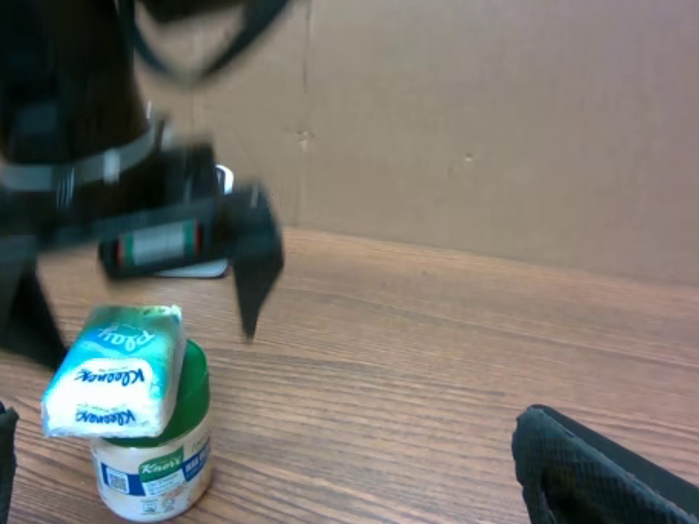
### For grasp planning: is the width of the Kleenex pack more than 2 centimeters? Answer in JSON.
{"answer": true}

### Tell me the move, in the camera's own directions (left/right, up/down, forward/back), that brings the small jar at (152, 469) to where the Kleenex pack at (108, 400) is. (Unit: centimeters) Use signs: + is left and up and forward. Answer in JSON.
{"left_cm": 0.9, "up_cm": 4.7, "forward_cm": -4.0}

